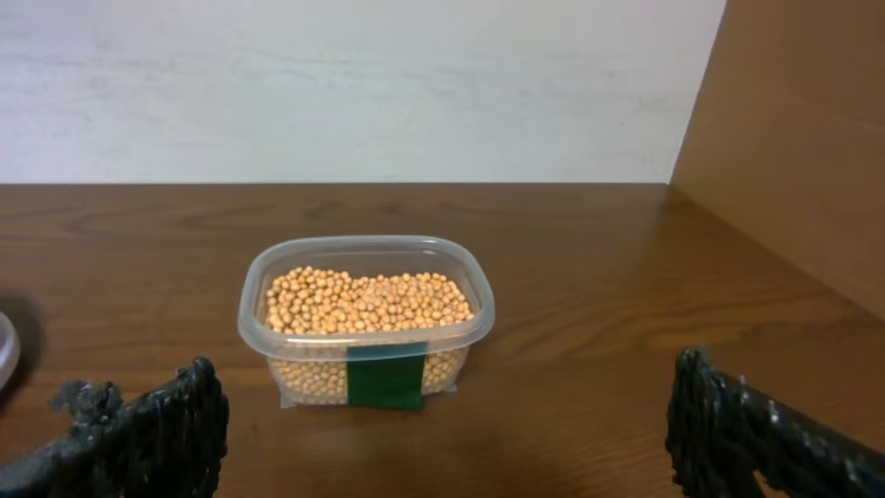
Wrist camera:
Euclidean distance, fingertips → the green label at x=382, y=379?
7 inches

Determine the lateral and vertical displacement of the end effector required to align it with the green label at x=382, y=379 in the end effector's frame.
left: 1 inch / down: 5 inches

